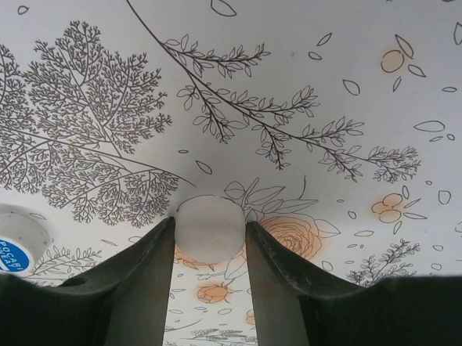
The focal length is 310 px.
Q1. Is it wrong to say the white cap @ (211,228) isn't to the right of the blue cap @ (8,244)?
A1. yes

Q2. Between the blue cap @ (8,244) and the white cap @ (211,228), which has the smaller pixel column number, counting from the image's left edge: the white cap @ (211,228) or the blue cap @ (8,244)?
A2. the blue cap

